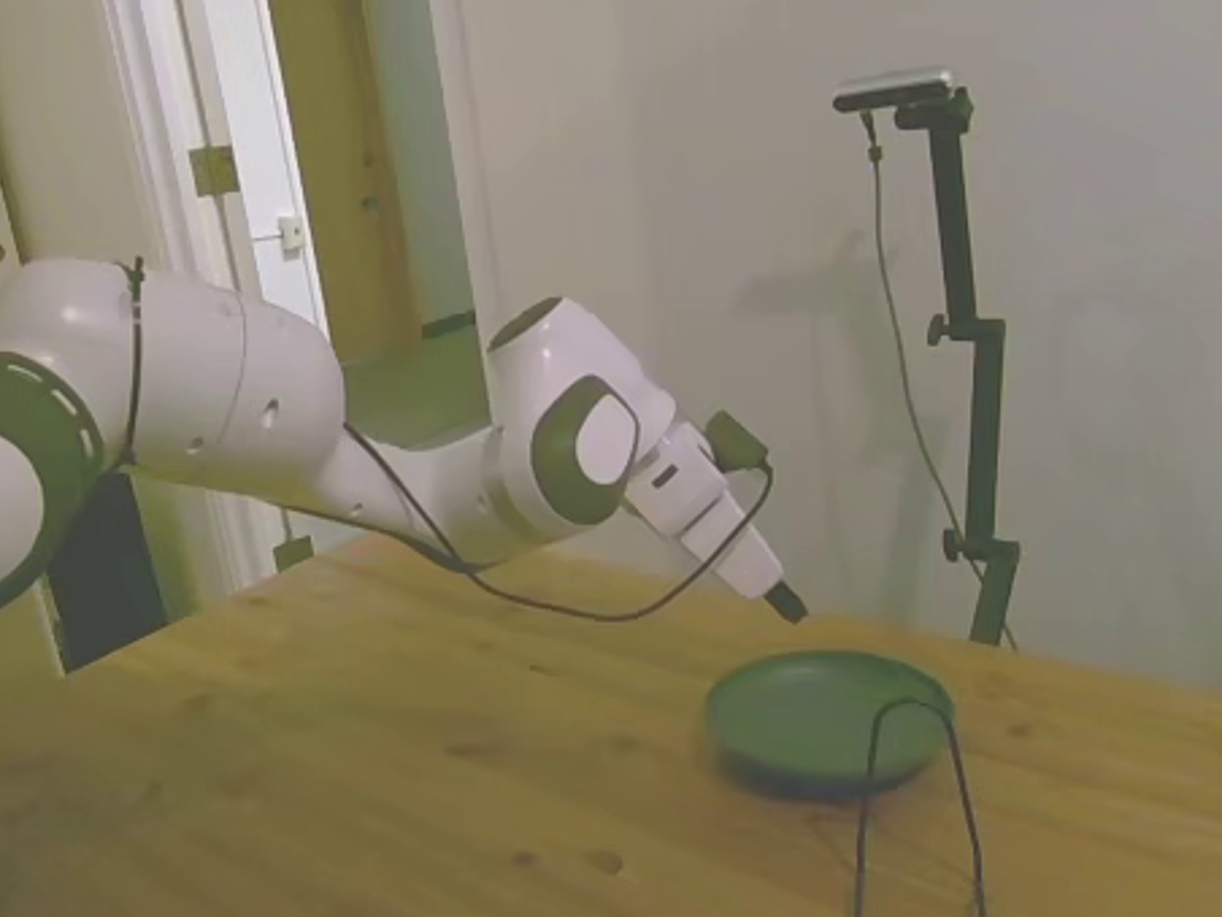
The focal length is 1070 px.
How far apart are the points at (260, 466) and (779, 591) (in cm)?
47.1
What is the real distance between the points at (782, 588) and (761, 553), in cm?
12.3
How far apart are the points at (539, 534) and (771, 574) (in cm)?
17.5
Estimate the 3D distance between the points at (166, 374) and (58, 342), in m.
0.050
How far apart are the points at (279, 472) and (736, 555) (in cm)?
34.0
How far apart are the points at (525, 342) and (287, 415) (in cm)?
22.6
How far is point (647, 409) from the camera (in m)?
0.782
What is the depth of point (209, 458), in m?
0.545
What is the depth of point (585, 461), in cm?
69.7
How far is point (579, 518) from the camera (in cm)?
70.1
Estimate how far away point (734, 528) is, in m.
0.754
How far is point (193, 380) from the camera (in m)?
0.526
